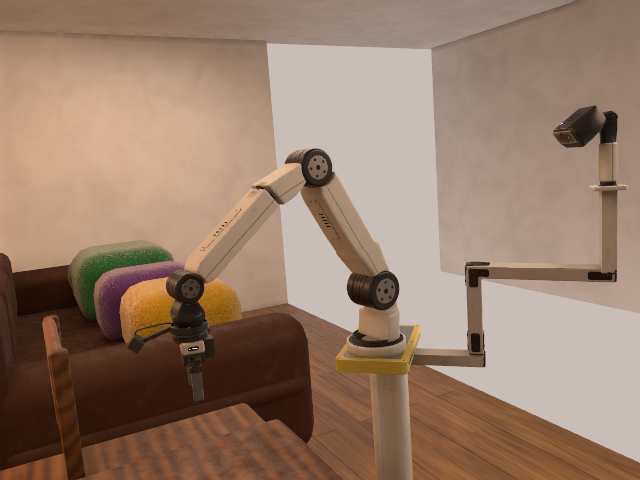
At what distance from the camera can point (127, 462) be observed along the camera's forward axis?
1454 mm

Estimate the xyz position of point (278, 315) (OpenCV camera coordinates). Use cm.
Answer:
(-18.2, 33.2, 244.2)

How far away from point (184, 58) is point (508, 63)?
10.286 feet

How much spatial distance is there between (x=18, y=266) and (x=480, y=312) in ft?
14.489

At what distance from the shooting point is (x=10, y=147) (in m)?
4.498

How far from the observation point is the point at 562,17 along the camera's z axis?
491.3cm

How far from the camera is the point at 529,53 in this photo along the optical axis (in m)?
5.270

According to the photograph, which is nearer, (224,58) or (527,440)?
(527,440)

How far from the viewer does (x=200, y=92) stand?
17.001 feet

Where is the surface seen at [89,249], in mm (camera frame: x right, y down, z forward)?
(-1519, 63, 3664)

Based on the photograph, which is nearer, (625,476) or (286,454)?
(286,454)

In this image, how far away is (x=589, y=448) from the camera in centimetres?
266.1

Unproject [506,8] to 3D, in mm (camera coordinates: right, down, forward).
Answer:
(1632, -2026, 4865)

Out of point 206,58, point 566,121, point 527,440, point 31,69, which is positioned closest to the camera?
point 566,121

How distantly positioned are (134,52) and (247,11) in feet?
3.885

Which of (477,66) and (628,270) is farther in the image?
(477,66)

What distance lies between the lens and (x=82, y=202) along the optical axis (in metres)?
4.789

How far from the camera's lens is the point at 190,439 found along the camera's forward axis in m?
1.553

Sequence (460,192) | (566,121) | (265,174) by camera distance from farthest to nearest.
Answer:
(460,192), (265,174), (566,121)

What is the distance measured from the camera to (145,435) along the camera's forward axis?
159.6cm

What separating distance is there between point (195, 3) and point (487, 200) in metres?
3.578

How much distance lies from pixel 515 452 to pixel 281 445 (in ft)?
5.677

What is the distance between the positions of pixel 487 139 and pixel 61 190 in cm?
417.9
